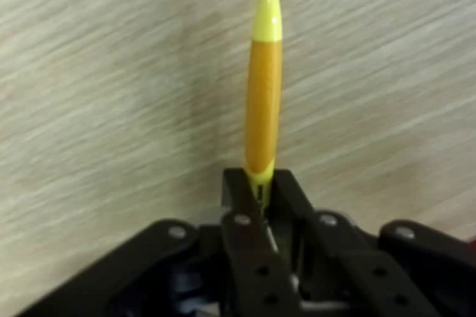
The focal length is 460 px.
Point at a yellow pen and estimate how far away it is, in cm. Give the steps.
Position in the image: (265, 46)
Opposite edges: (247, 95), (280, 97)
Size in the image = sqrt((280 - 247)**2 + (97 - 95)**2) = 33 px
Real size ~ 1.0 cm
Depth = focal length * real size / size in the image = 460 * 1.0 / 33 = 13.9 cm
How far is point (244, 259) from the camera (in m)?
0.101
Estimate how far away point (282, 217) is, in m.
0.150
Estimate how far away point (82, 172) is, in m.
0.182
